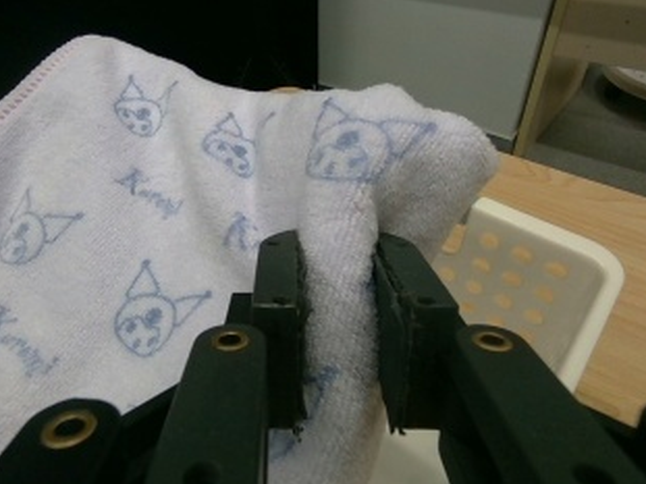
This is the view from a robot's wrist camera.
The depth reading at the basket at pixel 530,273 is 21 centimeters.
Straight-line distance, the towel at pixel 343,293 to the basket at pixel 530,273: 15 centimeters.
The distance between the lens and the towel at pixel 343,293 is 9 centimeters.
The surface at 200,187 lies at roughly 12 centimeters from the camera.
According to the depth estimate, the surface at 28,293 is 11 centimeters from the camera.
